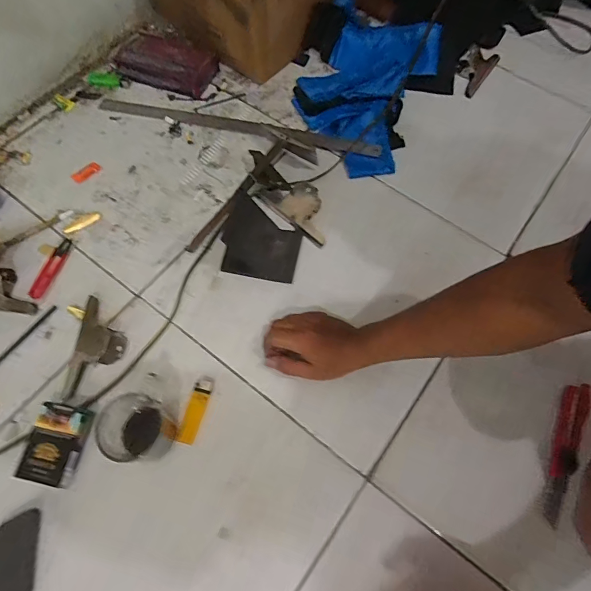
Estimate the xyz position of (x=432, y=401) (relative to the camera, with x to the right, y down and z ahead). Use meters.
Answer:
(0.180, 0.139, 0.532)

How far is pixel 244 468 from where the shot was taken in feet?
1.625

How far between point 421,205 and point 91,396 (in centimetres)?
56.4

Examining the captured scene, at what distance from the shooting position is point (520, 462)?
19.57 inches

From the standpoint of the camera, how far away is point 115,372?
0.542 metres

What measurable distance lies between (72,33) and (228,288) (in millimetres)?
558

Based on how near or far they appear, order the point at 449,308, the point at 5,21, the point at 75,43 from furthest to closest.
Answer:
1. the point at 75,43
2. the point at 5,21
3. the point at 449,308

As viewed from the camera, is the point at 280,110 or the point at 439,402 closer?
the point at 439,402

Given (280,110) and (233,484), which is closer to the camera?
(233,484)

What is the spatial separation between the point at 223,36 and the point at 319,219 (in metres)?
0.393

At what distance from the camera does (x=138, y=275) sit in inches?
23.72

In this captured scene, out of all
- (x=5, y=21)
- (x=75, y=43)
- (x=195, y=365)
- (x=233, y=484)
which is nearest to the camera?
(x=233, y=484)

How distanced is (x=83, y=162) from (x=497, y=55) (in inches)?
32.43

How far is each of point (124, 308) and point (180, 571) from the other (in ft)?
1.111

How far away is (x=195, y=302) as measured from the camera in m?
0.587

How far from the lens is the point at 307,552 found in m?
0.465

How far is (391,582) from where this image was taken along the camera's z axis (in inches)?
17.65

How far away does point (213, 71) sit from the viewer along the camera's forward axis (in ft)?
2.551

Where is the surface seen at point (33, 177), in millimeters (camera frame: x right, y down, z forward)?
(-435, -196, 672)

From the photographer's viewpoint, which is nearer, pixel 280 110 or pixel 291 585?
pixel 291 585

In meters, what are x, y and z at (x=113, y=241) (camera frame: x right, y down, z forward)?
(-0.281, -0.083, 0.625)

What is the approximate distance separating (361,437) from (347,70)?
0.663 m

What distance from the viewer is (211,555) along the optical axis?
46.4 cm
